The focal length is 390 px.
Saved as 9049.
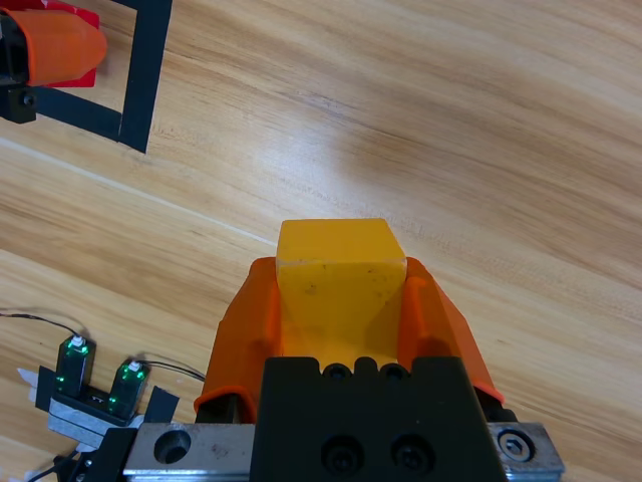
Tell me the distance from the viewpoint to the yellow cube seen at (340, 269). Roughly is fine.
0.13 meters
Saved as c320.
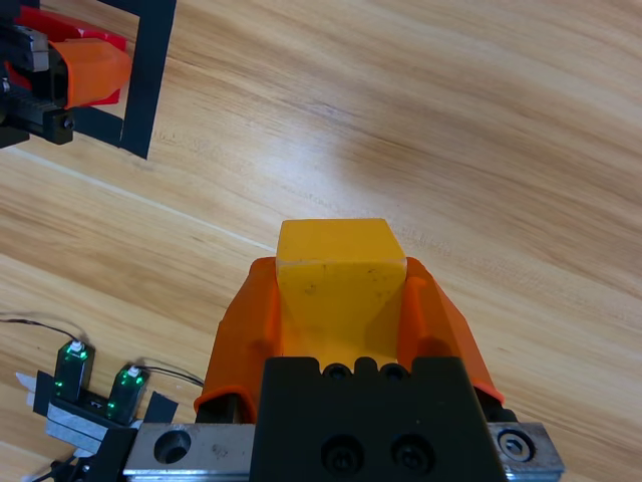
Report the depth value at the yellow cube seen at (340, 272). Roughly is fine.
0.13 meters
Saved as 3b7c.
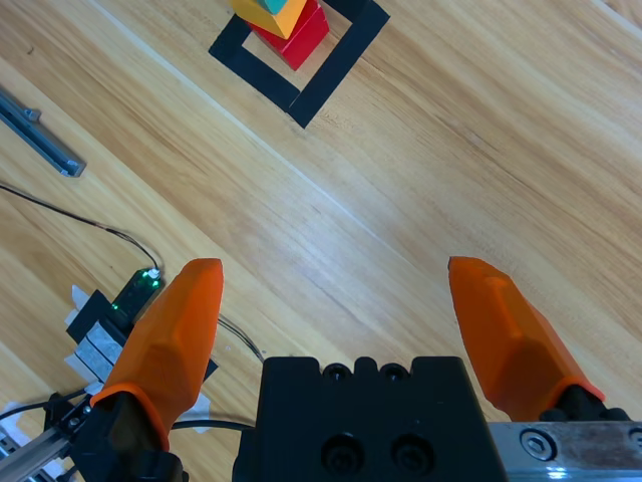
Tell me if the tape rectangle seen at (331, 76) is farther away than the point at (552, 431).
yes
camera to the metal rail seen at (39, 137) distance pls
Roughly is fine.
0.34 meters
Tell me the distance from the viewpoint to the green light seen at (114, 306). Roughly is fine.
0.34 meters
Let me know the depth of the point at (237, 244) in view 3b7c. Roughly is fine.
0.33 meters
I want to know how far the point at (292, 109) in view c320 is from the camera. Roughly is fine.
0.24 meters
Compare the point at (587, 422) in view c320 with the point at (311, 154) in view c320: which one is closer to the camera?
the point at (311, 154) in view c320
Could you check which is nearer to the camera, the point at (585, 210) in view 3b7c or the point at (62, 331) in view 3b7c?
the point at (585, 210) in view 3b7c
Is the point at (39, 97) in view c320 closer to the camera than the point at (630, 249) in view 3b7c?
yes
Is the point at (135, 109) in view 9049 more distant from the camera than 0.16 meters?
yes
